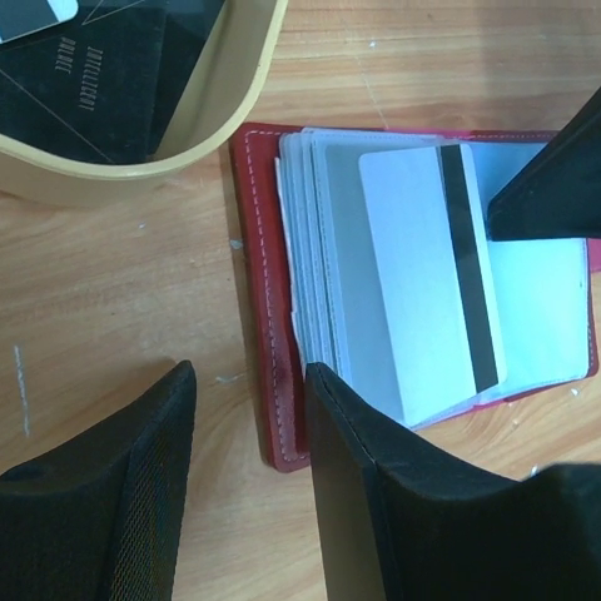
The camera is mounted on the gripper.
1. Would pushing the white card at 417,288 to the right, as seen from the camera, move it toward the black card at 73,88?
no
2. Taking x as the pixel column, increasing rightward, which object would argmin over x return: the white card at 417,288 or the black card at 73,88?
the black card
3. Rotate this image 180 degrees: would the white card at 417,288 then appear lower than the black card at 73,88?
no
